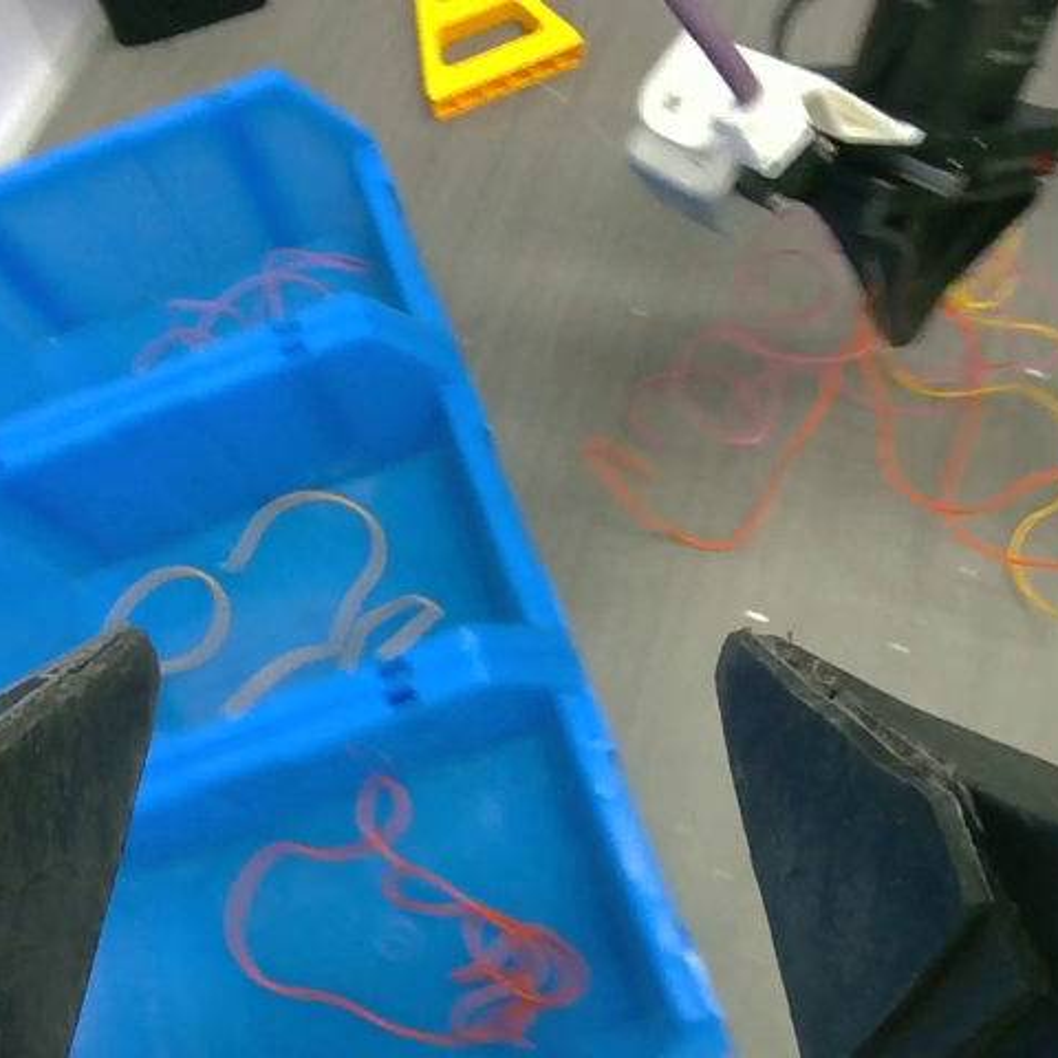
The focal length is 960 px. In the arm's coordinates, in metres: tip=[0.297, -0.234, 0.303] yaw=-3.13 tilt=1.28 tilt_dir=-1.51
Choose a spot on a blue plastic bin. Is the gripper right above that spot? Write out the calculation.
Blue plastic bin: at (51, 258)
Spot straight below the gripper: (566, 829)
Offset right in the picture ≈ -0.254 m
Offset up in the picture ≈ 0.284 m
Picture right, in the arm's axes = (cos(yaw), sin(yaw)) = (cos(-3.13), sin(-3.13)) = (-1.000, -0.012)
Picture up, in the arm's axes = (-sin(yaw), cos(yaw)) = (0.012, -1.000)
Move = offset right · picture right + offset up · picture up = -0.254 · (-1.000, -0.012) + 0.284 · (0.012, -1.000) = (0.257, -0.281) m
New position = tip + move = (0.297, -0.234) + (0.257, -0.281) = (0.554, -0.515) m
Distance to move = √(0.257² + (-0.281)²) = 0.381 m
Lined up (within 0.02 m)? 0.381 ≥ 0.02, so no
